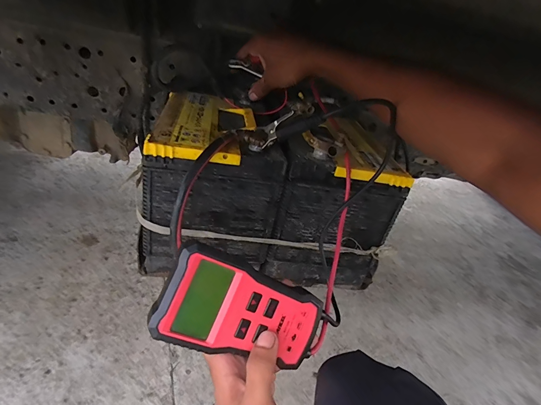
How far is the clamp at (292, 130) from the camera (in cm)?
35.1
